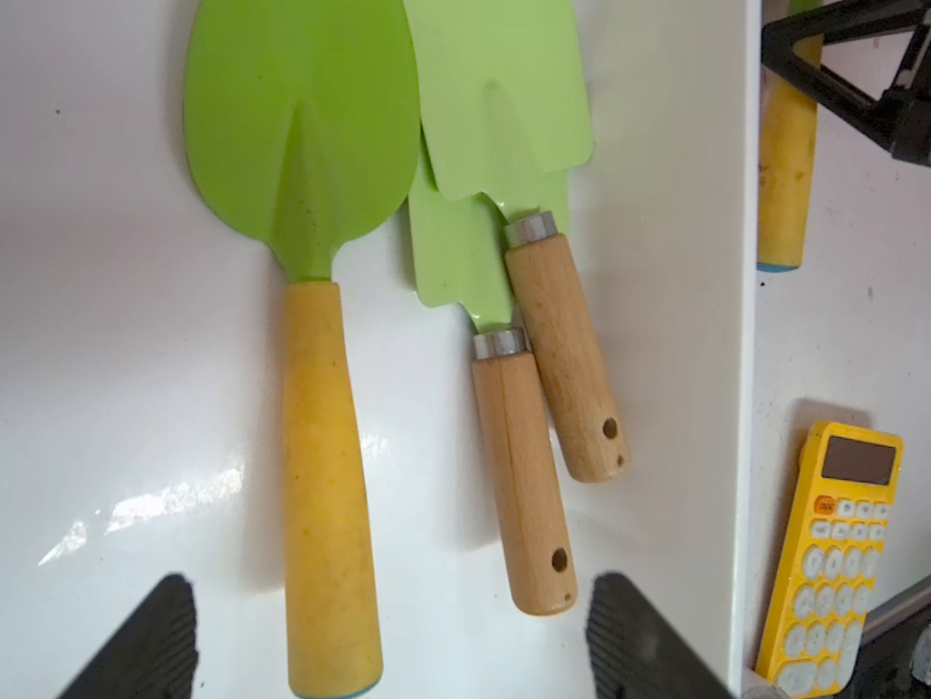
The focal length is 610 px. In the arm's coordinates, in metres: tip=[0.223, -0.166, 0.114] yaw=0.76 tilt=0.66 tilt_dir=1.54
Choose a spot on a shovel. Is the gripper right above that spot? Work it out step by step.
Shovel: pixel (300, 82)
Where the gripper would land: (233, 448)
Error right in the image: about 0.018 m
Error up in the image: about 0.100 m
Image right, in the arm's axes = (cos(yaw), sin(yaw)) = (cos(0.76), sin(0.76)) = (0.725, 0.689)
Image up, in the arm's axes = (-sin(yaw), cos(yaw)) = (-0.689, 0.725)
Move = error right * image right + error up * image up = 0.018 * (0.725, 0.689) + 0.100 * (-0.689, 0.725) = (-0.056, 0.085) m
Target = tip + move = (0.223, -0.166) + (-0.056, 0.085) = (0.167, -0.081) m
Distance to move = sqrt((-0.056)^2 + 0.085^2) = 0.102 m
Lined up (within 0.02 m)? 0.102 >= 0.02, so no
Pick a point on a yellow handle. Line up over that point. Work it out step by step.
Yellow handle: pixel (330, 566)
Where the gripper would land: (233, 448)
Error right in the image: about 0.017 m
Error up in the image: about -0.023 m
Image right, in the arm's axes = (cos(yaw), sin(yaw)) = (cos(0.76), sin(0.76)) = (0.725, 0.689)
Image up, in the arm's axes = (-sin(yaw), cos(yaw)) = (-0.689, 0.725)
Move = error right * image right + error up * image up = 0.017 * (0.725, 0.689) + (-0.023) * (-0.689, 0.725) = (0.028, -0.005) m
Target = tip + move = (0.223, -0.166) + (0.028, -0.005) = (0.251, -0.171) m
Distance to move = sqrt(0.028^2 + (-0.005)^2) = 0.028 m
Lined up to begin with (within 0.02 m)? 0.028 >= 0.02, so no
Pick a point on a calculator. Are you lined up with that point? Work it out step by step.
Calculator: pixel (849, 461)
Where the gripper would land: (233, 448)
Error right in the image: about 0.316 m
Error up in the image: about -0.046 m
Image right, in the arm's axes = (cos(yaw), sin(yaw)) = (cos(0.76), sin(0.76)) = (0.725, 0.689)
Image up, in the arm's axes = (-sin(yaw), cos(yaw)) = (-0.689, 0.725)
Move = error right * image right + error up * image up = 0.316 * (0.725, 0.689) + (-0.046) * (-0.689, 0.725) = (0.261, 0.184) m
Target = tip + move = (0.223, -0.166) + (0.261, 0.184) = (0.484, 0.018) m
Distance to move = sqrt(0.261^2 + 0.184^2) = 0.319 m
Lined up (within 0.02 m)? 0.319 >= 0.02, so no
